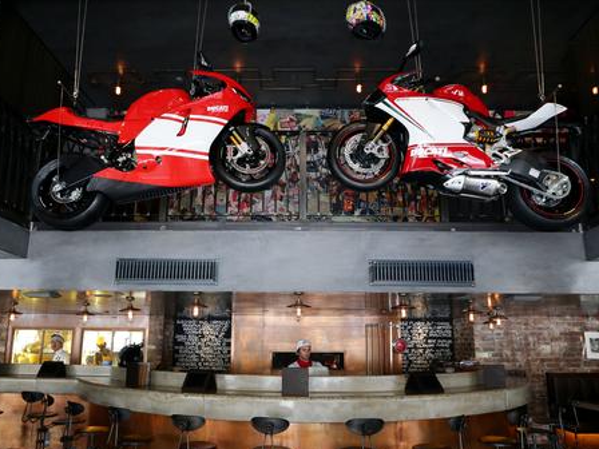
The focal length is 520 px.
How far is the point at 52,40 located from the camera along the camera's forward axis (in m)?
6.71

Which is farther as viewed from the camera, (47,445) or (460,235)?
(47,445)

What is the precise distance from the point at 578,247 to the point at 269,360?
6.46m

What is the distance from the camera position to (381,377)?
21.4 ft

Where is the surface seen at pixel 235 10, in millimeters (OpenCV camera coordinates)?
(-527, -1777, 4243)

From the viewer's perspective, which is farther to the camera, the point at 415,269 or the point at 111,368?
the point at 111,368

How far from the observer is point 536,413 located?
10035mm

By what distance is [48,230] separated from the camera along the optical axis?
5579 millimetres

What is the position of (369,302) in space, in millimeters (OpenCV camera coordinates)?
(1200, 1341, 8897)

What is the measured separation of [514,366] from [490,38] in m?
6.49

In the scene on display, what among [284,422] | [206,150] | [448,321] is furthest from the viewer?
[448,321]

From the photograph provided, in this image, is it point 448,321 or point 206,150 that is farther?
point 448,321

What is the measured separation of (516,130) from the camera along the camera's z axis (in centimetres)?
447

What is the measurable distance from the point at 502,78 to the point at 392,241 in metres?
3.76

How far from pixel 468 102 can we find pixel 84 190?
3.59m

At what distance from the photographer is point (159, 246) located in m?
5.47

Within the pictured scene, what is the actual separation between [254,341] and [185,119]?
271 inches

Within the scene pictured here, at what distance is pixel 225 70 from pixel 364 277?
387cm

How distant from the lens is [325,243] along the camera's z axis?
5.45 metres

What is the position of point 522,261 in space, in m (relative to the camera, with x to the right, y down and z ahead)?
(2.35, 0.39, 5.51)

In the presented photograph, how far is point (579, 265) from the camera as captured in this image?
18.1 feet

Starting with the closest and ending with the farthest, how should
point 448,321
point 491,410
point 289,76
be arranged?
point 491,410, point 289,76, point 448,321

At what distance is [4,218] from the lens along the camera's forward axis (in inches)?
201
